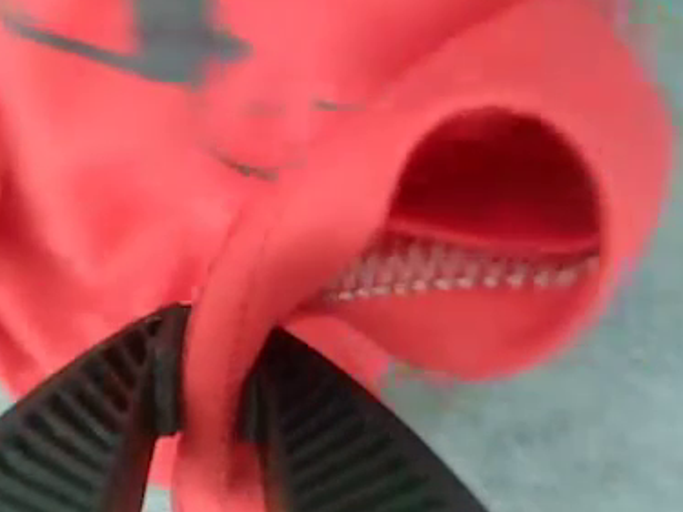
Input: Is the spot at (283, 440) at a shallower depth than the red shirt located at (268, 128)? Reply YES or NO.
Output: YES
Input: distance camera the spot at (292, 128)
No need to be exact.
Output: 16 cm
Input: camera to the spot at (177, 363) distance pls
No need to be exact.
Output: 12 cm
Input: How far is the red shirt located at (268, 128) located from the spot at (525, 321)? No need to be exact.
Output: 6 cm
Input: I need to know if the spot at (525, 321) is closer than 12 cm to the camera. Reply YES or NO.
Output: NO
Input: what is distance of the spot at (283, 467) to the camera
No need to be exact.
Output: 10 cm
Input: What distance separates the spot at (128, 84) from the camera? No need to be exact.
Output: 16 cm
